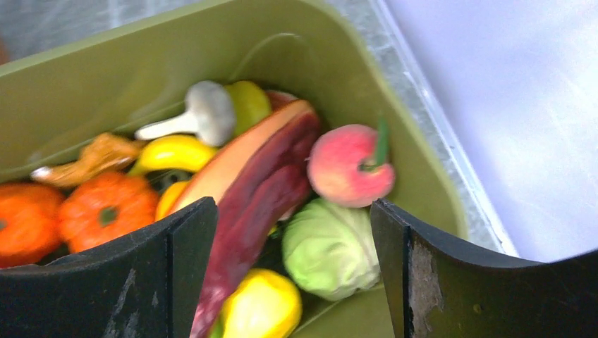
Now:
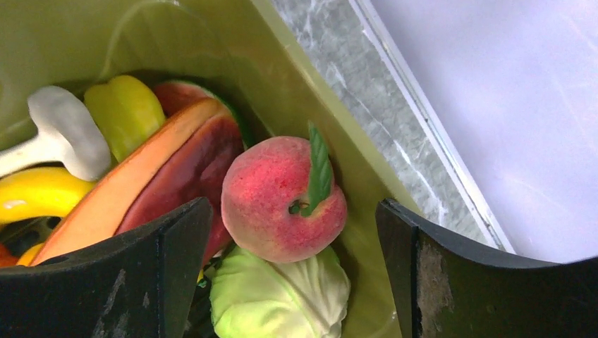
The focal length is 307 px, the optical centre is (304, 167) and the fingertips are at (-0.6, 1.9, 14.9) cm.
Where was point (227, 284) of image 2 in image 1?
[301, 227]
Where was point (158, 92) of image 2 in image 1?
[267, 93]
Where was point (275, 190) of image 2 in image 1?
[353, 150]
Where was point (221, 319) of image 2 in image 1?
[294, 250]
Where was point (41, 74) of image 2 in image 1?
[199, 72]
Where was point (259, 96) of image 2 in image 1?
[336, 101]
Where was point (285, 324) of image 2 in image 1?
[343, 254]
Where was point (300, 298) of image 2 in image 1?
[355, 237]
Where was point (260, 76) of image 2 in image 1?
[342, 86]
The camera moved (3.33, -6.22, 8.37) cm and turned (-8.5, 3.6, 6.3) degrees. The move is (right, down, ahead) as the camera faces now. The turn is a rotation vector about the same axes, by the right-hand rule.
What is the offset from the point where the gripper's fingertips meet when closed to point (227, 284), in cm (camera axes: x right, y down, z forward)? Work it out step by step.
Match in image 1: (301, 227)
Lens distortion: small
Without the rotation = (301, 227) rotated by (8.5, -3.6, -6.3) degrees = (286, 182)
Disparity in y = 182 − 284 = -102 px
Pixels from centre = 182 − 167 = 15 px
Depth = (focal length × move down − pixels from centre × move ahead) ÷ disparity = (307 × (-6.22) − 15 × 8.37) ÷ (-102) = (-1909.54 − 125.55) ÷ (-102) = -2035.09 ÷ (-102) = 20.0 cm
Right of the camera = (x − centre x) × depth ÷ focal length = (227 − 304) × 20.0 ÷ 307 = -5.0 cm
Down from the camera = (y − centre y) × depth ÷ focal length = (284 − 167) × 20.0 ÷ 307 = 7.6 cm
From the fingertips = (right, down, depth) − fingertips = (-5.0, 7.6, 20.0) − (-0.6, 1.9, 14.9) = (-4.4, 5.7, 5.1) cm
If I closed now, would that point be between the fingertips? no
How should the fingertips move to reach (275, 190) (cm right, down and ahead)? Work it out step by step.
Match in image 1: (353, 150)
Lens distortion: small
Without the rotation = (353, 150) rotated by (8.5, -3.6, -6.3) degrees = (329, 100)
Disparity in y = 100 − 190 = -90 px
Pixels from centre = 100 − 167 = -67 px
Depth = (focal length × move down − pixels from centre × move ahead) ÷ disparity = (307 × (-6.22) − (-67) × 8.37) ÷ (-90) = (-1909.54 − (-560.79)) ÷ (-90) = -1348.75 ÷ (-90) = 15.0 cm
Right of the camera = (x − centre x) × depth ÷ focal length = (275 − 304) × 15.0 ÷ 307 = -1.4 cm
Down from the camera = (y − centre y) × depth ÷ focal length = (190 − 167) × 15.0 ÷ 307 = 1.1 cm
From the fingertips = (right, down, depth) − fingertips = (-1.4, 1.1, 15.0) − (-0.6, 1.9, 14.9) = (-0.8, -0.8, 0.1) cm
If I closed now, would that point be between the fingertips? maybe
